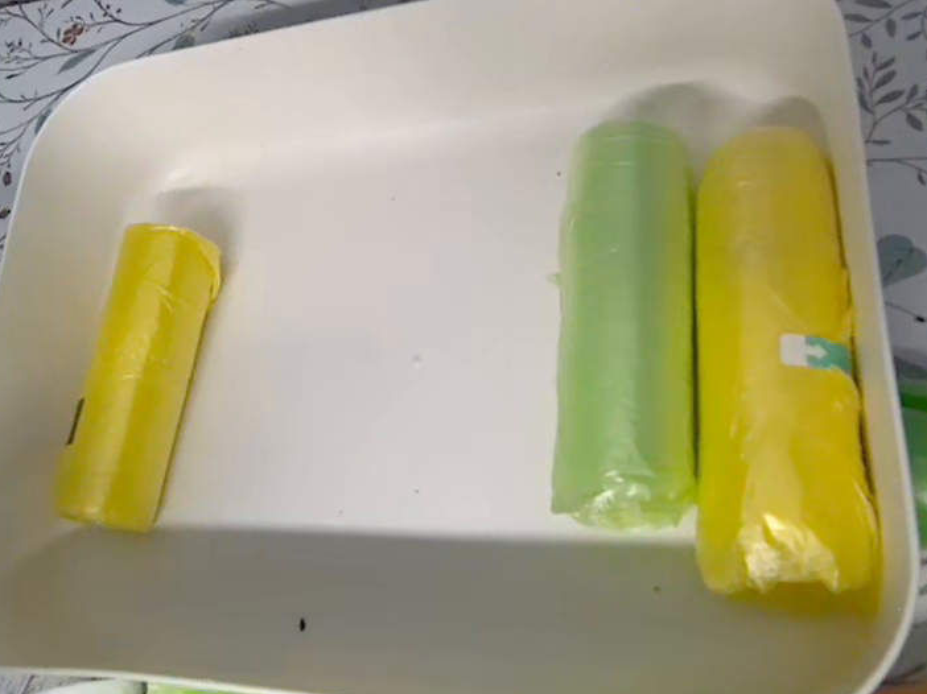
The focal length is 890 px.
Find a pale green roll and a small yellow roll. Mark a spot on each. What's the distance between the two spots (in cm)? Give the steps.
Pale green roll: pixel (625, 227), depth: about 33.7 cm
Small yellow roll: pixel (783, 463), depth: about 28.4 cm
Gap across the image: about 8.2 cm
Depth gap = 33.7 - 28.4 = 5.3 cm
Total distance = sqrt(gap across the image^2 + depth gap^2) = sqrt(8.2^2 + 5.3^2) = 9.8 cm
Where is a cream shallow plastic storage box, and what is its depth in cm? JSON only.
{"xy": [361, 562], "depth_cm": 37.1}
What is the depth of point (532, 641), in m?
0.333
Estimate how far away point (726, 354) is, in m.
0.308
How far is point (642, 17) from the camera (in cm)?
36.6
